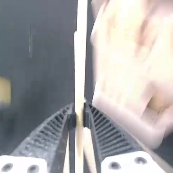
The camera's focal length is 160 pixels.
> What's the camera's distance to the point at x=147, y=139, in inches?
The depth is 10.7 inches.
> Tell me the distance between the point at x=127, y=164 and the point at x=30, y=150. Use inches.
I get 1.9 inches.
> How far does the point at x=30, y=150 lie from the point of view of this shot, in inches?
Around 3.2 inches.
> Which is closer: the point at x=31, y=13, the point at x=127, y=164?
The point at x=127, y=164 is the nearer one.
